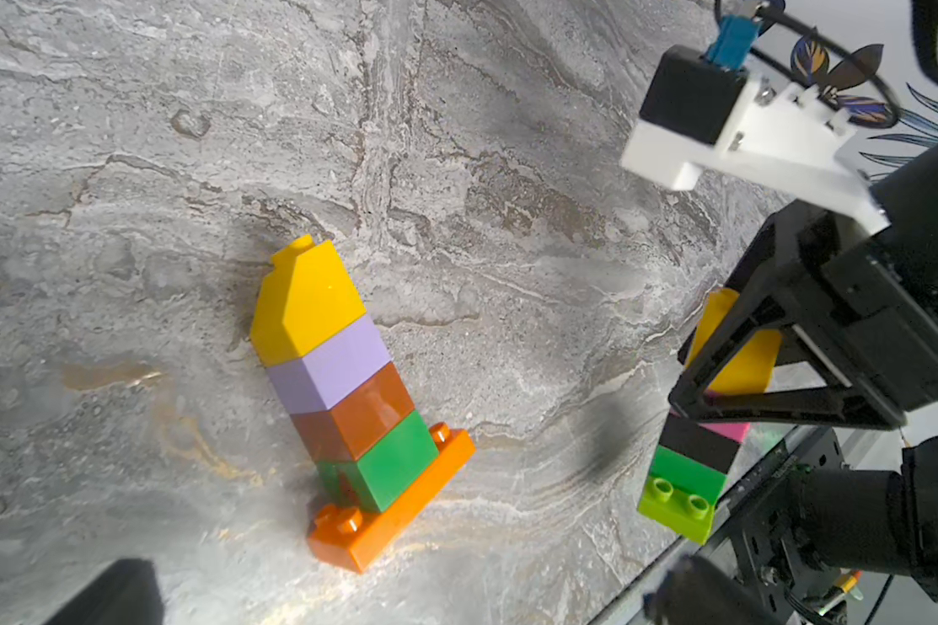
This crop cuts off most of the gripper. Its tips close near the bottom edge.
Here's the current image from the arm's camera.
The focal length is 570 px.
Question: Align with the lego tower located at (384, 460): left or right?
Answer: left

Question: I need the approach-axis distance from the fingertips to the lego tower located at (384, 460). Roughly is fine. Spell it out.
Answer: three inches

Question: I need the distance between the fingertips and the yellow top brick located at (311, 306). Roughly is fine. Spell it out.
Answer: five inches

